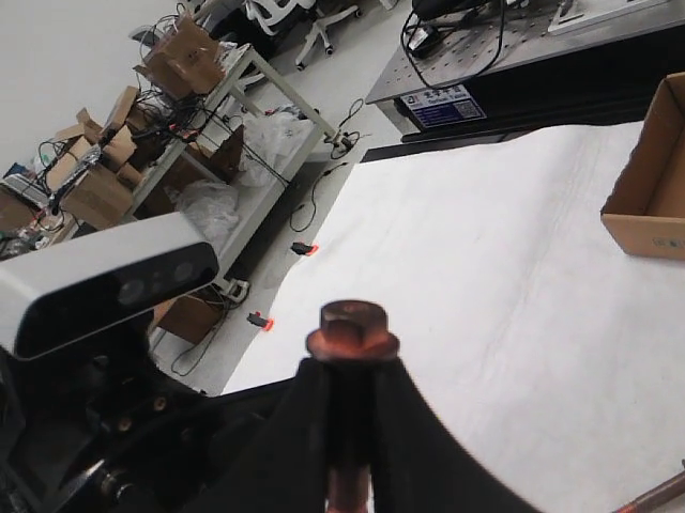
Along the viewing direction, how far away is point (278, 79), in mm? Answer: 2717
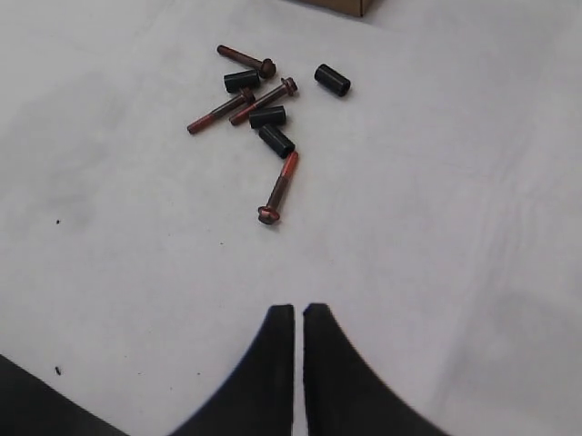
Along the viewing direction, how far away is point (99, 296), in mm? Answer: 394
